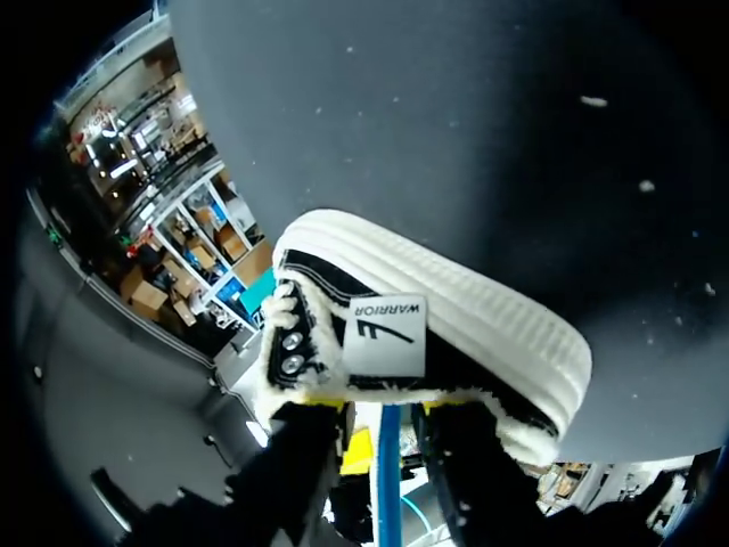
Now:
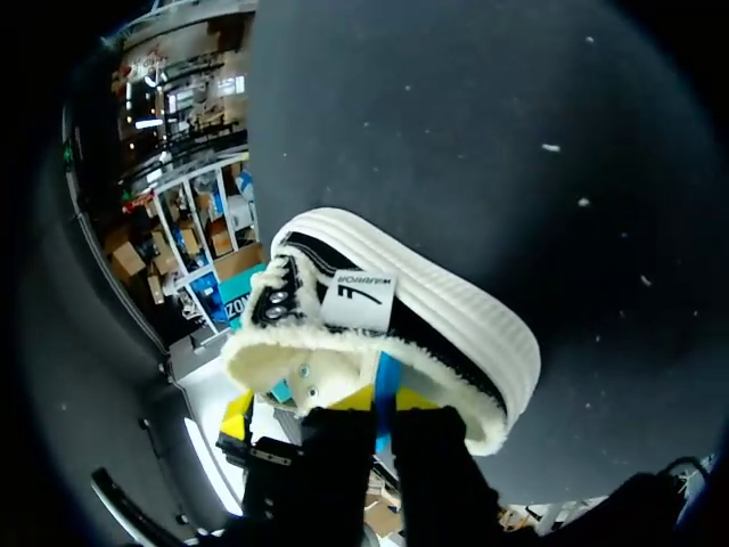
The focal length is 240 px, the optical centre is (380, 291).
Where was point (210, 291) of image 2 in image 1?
[237, 295]
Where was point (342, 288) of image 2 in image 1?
[362, 325]
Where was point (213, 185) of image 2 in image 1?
[207, 197]
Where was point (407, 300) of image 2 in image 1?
[437, 327]
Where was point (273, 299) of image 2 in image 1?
[287, 345]
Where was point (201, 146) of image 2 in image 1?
[183, 166]
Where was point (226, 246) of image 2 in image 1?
[240, 249]
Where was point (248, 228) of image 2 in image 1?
[256, 225]
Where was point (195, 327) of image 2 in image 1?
[233, 333]
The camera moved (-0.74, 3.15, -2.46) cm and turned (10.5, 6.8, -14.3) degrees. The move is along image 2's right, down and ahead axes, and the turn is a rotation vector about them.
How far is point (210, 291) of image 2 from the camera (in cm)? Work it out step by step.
In image 1: (237, 295)
Lens distortion: too large to triangulate
Estimated depth ~ 264.8 cm
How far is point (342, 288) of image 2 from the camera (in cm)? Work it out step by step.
In image 1: (362, 325)
Lens distortion: small
Without the rotation = (362, 325) rotated by (-10.5, -6.8, 14.3) degrees = (318, 363)
Disparity in y = 363 - 288 = 75 px
Pixels from centre = 363 - 291 = 72 px
Depth = (focal length * move down - pixels from centre * move ahead) / disparity = (240 * 3.15 - 72 * (-2.46)) / 75 = (756 - (-177.12)) / 75 = 933.12 / 75 = 12.4 cm
